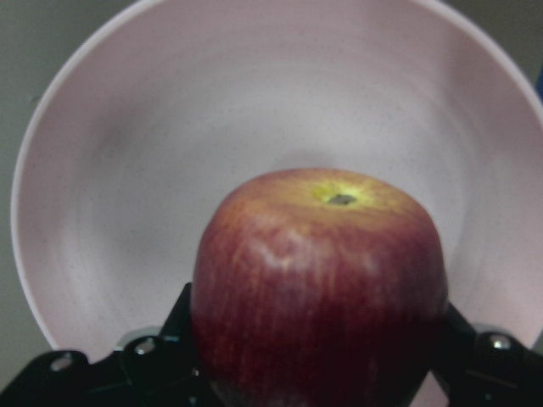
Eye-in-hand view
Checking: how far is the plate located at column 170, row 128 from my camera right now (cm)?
15.3

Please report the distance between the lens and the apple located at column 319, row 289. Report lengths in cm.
9.4

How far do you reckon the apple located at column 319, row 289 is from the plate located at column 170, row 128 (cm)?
9.2

